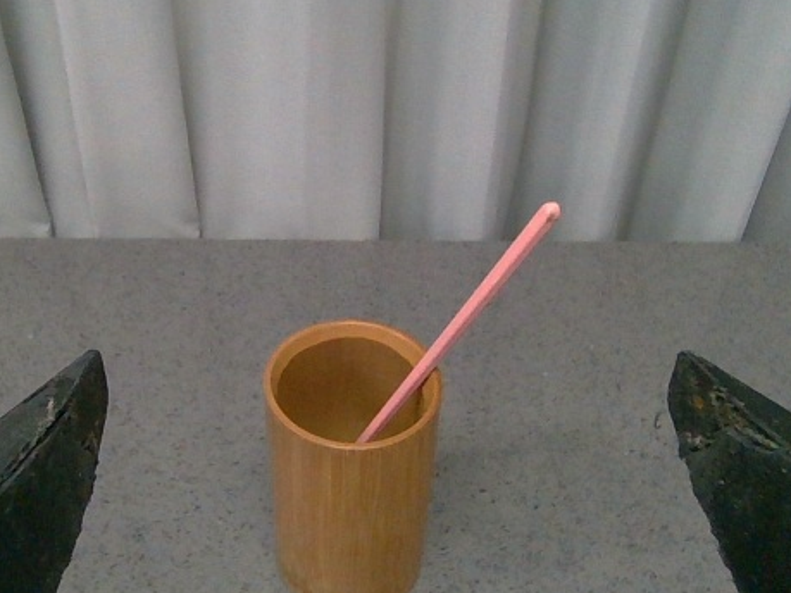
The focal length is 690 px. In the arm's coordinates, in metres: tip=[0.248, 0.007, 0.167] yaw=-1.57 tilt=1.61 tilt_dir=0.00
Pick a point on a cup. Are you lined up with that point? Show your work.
Cup: at (348, 500)
Where the gripper would land if lowered vertically: below the picture
Offset right in the picture: about 0.000 m
Offset up in the picture: about 0.124 m
Picture right, in the arm's axes = (cos(yaw), sin(yaw)) = (cos(-1.57), sin(-1.57)) = (0.001, -1.000)
Picture up, in the arm's axes = (-sin(yaw), cos(yaw)) = (1.000, 0.001)
Move = offset right * picture right + offset up * picture up = 0.000 * (0.001, -1.000) + 0.124 * (1.000, 0.001) = (0.124, 0.000) m
New position = tip + move = (0.248, 0.007) + (0.124, 0.000) = (0.372, 0.007) m
Distance to move = sqrt(0.124^2 + 0.000^2) = 0.124 m
Lined up (within 0.02 m)? 0.124 >= 0.02, so no
